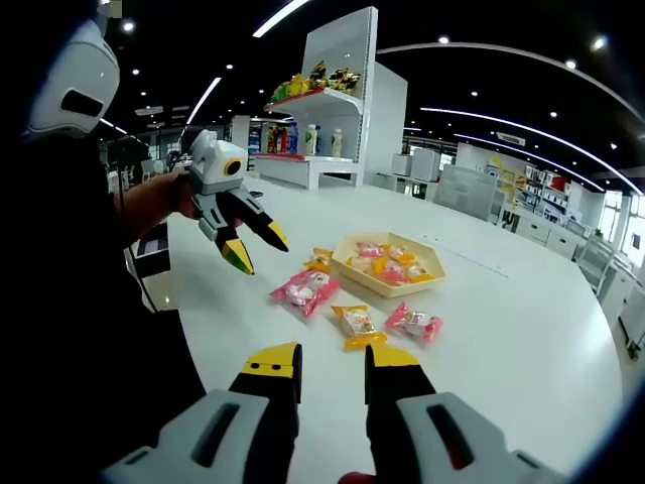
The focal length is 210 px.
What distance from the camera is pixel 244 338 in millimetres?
212

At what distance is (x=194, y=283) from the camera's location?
0.936ft

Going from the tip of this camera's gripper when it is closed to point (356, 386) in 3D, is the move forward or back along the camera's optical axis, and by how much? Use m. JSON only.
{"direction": "forward", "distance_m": 0.044}

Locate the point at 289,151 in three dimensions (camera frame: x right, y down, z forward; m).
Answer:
(-0.263, -0.567, 1.226)

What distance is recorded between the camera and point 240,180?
0.291 metres

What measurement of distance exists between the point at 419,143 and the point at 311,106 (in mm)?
5699

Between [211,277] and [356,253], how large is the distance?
10.70 inches

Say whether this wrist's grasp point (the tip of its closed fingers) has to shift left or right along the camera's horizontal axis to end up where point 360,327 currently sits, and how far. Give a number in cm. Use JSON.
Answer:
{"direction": "right", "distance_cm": 2.1}

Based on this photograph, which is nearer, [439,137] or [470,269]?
[470,269]

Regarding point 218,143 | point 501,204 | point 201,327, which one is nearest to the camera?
point 201,327

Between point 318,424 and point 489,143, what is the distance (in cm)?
754.7

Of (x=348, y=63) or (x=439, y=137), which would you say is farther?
(x=439, y=137)

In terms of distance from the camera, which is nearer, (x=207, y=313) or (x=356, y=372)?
(x=356, y=372)

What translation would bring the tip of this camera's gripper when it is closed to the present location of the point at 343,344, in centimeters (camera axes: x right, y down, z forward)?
(0.2, 6.1, 9.5)

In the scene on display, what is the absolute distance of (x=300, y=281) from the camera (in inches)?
12.07

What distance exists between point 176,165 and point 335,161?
5882 millimetres

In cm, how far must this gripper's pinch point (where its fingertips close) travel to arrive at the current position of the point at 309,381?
9.8

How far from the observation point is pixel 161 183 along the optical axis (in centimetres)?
25.5

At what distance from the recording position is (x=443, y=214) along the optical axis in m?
0.863

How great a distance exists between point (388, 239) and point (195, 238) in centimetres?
45.7

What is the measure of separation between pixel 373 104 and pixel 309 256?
2.993m

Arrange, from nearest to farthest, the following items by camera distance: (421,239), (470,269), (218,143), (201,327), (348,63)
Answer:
(201,327), (218,143), (470,269), (421,239), (348,63)

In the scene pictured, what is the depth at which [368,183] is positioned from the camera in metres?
2.945

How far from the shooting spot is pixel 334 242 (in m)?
0.477

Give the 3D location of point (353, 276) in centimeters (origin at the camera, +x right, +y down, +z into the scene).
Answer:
(3.4, 5.4, 32.9)

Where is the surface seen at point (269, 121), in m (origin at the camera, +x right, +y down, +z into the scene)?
(-1.973, -3.837, 5.753)

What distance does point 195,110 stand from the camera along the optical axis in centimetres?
453.2
